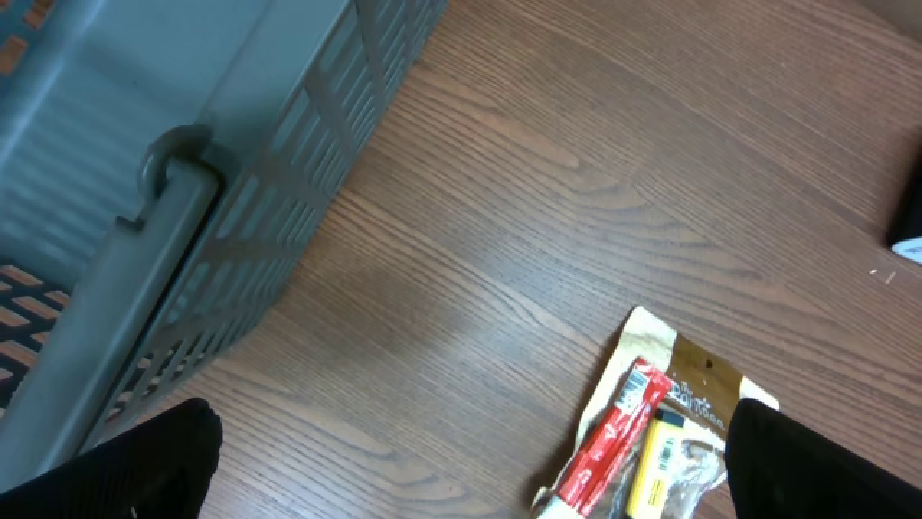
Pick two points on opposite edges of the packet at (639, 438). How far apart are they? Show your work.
Real size ≈ 12.4 cm
Edge pixels: (584, 410), (722, 482)
Apparent size = sqrt((722 - 584)^2 + (482 - 410)^2) = 156 px
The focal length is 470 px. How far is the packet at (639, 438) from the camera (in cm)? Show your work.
Depth = focal length * real size / apparent size = 470 * 12.4 / 156 = 37.4 cm
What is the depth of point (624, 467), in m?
0.36
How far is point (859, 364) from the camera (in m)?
0.41
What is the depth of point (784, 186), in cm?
40.5
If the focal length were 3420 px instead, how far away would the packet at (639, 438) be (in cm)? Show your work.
Depth = focal length * real size / apparent size = 3420 * 12.4 / 156 = 271.8 cm
